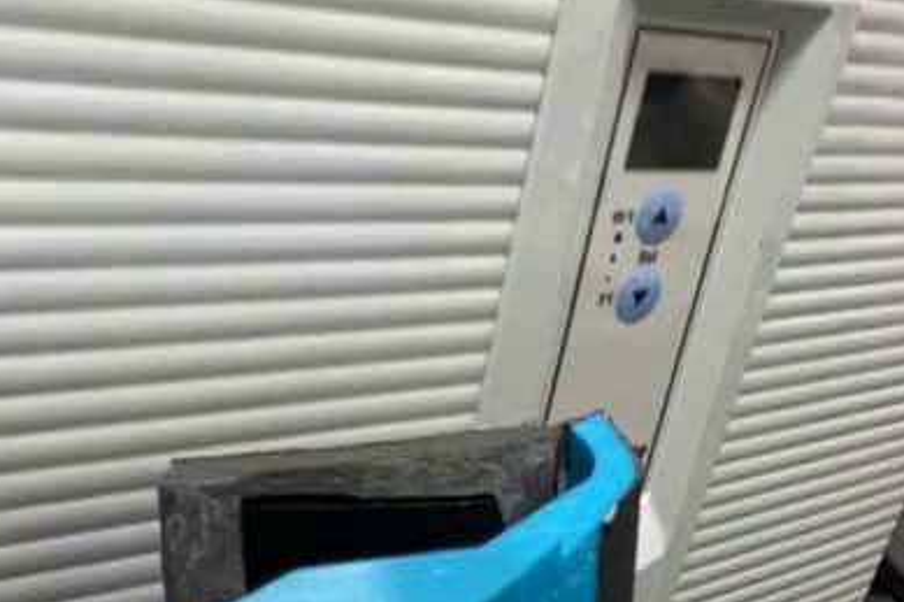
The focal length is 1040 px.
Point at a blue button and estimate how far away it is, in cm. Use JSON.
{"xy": [637, 294], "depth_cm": 22.9}
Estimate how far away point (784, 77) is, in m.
0.22
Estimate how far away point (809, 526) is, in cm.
31.3
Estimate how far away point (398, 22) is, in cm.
16.9
